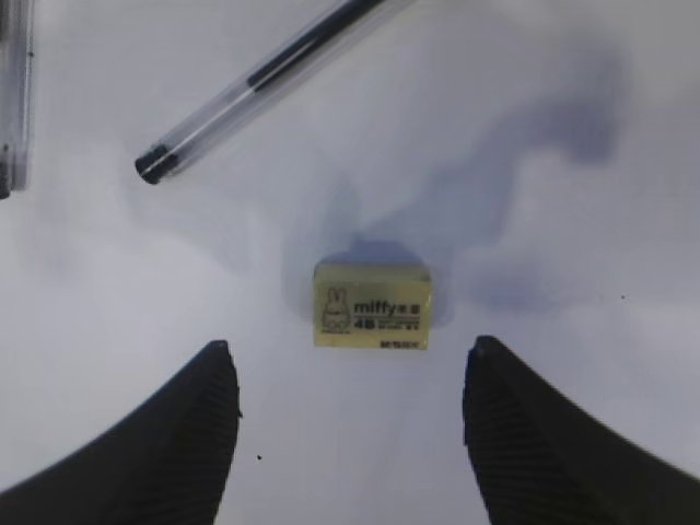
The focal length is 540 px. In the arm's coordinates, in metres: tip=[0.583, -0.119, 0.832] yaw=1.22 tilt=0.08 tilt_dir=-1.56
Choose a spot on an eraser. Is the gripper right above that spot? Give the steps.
Eraser: pixel (372, 307)
Spot straight below the gripper: (352, 296)
Error right in the picture ≈ 0.005 m
Error up in the picture ≈ -0.003 m
Picture right, in the arm's axes = (cos(yaw), sin(yaw)) = (cos(1.22), sin(1.22)) = (0.344, 0.939)
Picture up, in the arm's axes = (-sin(yaw), cos(yaw)) = (-0.939, 0.344)
Move = error right × picture right + error up × picture up = 0.005 × (0.344, 0.939) + (-0.003) × (-0.939, 0.344) = (0.005, 0.004) m
Target = tip + move = (0.583, -0.119) + (0.005, 0.004) = (0.588, -0.115) m
Distance to move = √(0.005² + 0.004²) = 0.006 m
Lined up (within 0.02 m)? 0.006 < 0.02, so yes
